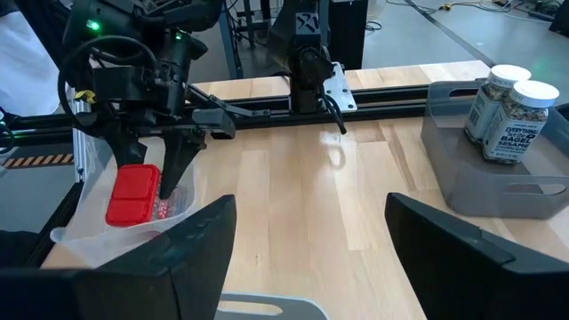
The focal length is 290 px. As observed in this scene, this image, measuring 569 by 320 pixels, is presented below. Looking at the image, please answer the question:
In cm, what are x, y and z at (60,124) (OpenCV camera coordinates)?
(-43.6, -6.9, 55.9)

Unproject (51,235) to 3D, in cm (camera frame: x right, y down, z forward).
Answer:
(-30.6, 9.9, 37.8)

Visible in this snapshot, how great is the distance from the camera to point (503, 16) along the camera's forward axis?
313.1 centimetres

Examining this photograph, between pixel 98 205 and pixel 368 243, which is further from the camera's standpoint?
pixel 98 205

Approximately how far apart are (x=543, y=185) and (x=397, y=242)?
33.4cm

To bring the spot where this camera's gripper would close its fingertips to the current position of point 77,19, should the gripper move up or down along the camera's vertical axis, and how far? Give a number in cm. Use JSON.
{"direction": "up", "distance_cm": 15.5}

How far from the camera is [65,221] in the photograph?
1.329ft

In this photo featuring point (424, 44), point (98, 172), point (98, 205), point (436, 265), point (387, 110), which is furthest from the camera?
point (424, 44)

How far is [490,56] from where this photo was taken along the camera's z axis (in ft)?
8.23

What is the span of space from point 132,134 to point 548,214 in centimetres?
49.7

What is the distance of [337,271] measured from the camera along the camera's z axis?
1.065 feet

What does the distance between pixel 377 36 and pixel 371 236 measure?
10.254 ft

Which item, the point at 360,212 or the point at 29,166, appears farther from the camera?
the point at 29,166

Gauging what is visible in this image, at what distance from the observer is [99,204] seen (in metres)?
0.42

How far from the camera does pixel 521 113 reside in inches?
14.21

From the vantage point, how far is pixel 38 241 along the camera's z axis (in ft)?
1.25

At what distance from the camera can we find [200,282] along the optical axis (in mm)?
73

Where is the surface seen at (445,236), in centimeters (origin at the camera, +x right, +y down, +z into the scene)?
(4.2, 2.0, 7.5)

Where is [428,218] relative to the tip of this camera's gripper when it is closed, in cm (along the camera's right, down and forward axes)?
(3.2, -0.1, -2.4)

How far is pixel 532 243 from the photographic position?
330 millimetres

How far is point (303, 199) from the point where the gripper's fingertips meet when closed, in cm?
29.8

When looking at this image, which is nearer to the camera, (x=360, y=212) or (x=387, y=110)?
(x=360, y=212)

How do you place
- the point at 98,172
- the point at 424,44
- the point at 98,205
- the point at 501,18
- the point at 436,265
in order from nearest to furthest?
the point at 436,265
the point at 98,205
the point at 98,172
the point at 424,44
the point at 501,18

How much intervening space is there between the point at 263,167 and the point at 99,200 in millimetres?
249

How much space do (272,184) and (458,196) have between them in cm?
24.2

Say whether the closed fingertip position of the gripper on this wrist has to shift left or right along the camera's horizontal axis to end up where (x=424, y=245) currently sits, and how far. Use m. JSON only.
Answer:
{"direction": "right", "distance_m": 0.030}

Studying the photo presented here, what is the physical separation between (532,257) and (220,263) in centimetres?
8.0
